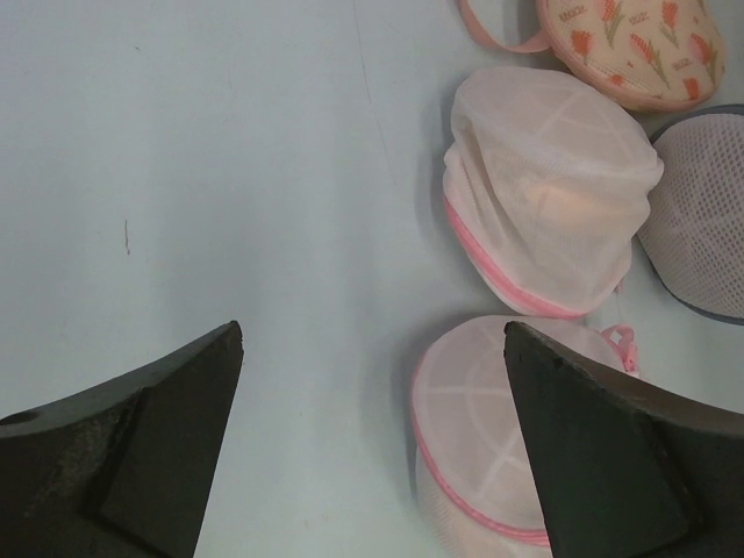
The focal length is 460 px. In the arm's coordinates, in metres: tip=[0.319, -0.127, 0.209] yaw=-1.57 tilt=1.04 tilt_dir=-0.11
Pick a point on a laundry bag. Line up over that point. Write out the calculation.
Laundry bag: at (551, 174)
Where the gripper would land: (326, 344)
Gap right in the picture ≈ 0.145 m
Gap up in the picture ≈ 0.111 m
Picture right, in the arm's axes = (cos(yaw), sin(yaw)) = (cos(-1.57), sin(-1.57)) = (0.001, -1.000)
Picture up, in the arm's axes = (-sin(yaw), cos(yaw)) = (1.000, 0.001)
Move = gap right · picture right + gap up · picture up = 0.145 · (0.001, -1.000) + 0.111 · (1.000, 0.001) = (0.111, -0.145) m
New position = tip + move = (0.319, -0.127) + (0.111, -0.145) = (0.430, -0.272) m
Length of the move = √(0.111² + (-0.145)²) = 0.183 m
Already lined up (within 0.02 m)? 0.183 ≥ 0.02, so no
